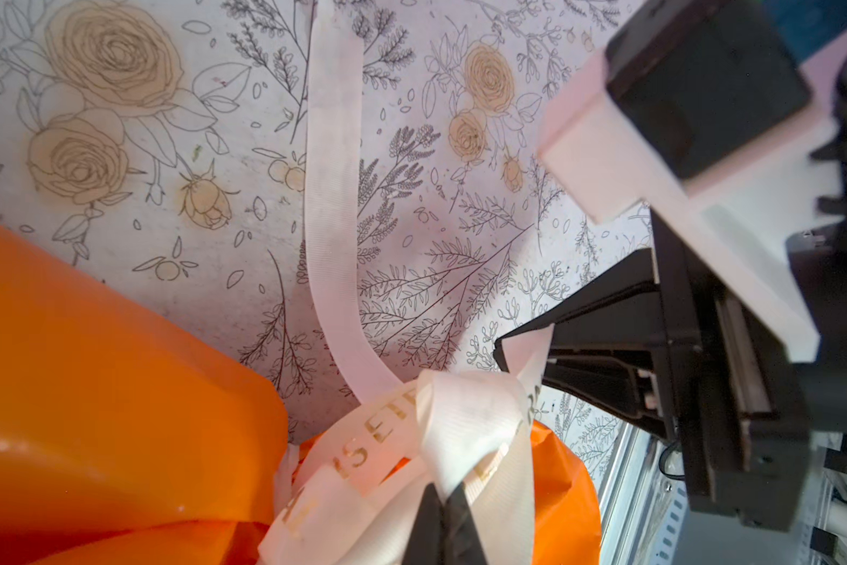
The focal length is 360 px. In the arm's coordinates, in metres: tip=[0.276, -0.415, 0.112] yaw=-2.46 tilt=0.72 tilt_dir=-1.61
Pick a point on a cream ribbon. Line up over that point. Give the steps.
Cream ribbon: at (335, 178)
Where the gripper would land: (339, 413)
Offset right in the image ≈ -0.006 m
Offset up in the image ≈ 0.109 m
Image right, in the arm's axes = (cos(yaw), sin(yaw)) = (cos(-2.46), sin(-2.46)) = (-0.777, -0.630)
Image up, in the arm's axes = (-sin(yaw), cos(yaw)) = (0.630, -0.777)
Move = offset right × image right + offset up × image up = -0.006 × (-0.777, -0.630) + 0.109 × (0.630, -0.777) = (0.073, -0.081) m
New position = tip + move = (0.276, -0.415) + (0.073, -0.081) = (0.349, -0.496) m
Distance to move = √(0.073² + (-0.081)²) = 0.109 m
Already lined up (within 0.02 m)? 0.109 ≥ 0.02, so no
